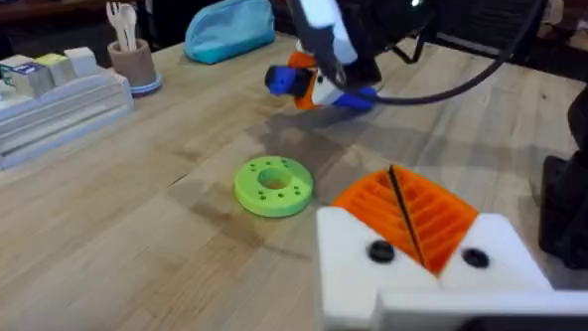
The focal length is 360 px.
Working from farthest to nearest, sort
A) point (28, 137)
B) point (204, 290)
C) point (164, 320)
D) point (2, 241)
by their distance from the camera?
point (28, 137) > point (2, 241) > point (204, 290) > point (164, 320)

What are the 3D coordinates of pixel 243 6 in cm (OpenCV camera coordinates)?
(-9.9, -31.5, 71.7)

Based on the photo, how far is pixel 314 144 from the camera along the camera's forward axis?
0.504 metres

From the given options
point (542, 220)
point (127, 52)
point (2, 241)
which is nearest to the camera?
point (2, 241)

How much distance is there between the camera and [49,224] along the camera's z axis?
0.359 m

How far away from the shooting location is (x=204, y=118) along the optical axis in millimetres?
536

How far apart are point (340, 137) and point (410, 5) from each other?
21.8cm

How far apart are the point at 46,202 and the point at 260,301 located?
0.255m

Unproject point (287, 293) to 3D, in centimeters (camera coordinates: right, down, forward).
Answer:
(-0.6, 11.2, 31.8)

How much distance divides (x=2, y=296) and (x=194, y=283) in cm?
15.1

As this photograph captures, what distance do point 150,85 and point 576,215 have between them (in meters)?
0.580

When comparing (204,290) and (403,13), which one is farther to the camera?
(403,13)

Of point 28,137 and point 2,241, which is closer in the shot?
point 2,241

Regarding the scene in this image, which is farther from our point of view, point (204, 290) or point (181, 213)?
point (181, 213)

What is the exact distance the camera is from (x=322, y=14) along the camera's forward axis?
28.6cm

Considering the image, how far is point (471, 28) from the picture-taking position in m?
1.686

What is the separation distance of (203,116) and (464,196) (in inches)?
14.71

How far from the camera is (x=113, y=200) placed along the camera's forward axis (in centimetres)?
39.1

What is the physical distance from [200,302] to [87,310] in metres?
0.088

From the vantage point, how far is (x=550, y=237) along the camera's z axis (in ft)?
1.237

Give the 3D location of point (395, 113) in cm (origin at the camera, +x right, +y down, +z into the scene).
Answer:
(16.8, -8.5, 59.3)

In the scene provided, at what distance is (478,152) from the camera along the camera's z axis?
520mm

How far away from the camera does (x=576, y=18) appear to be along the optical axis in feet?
4.853
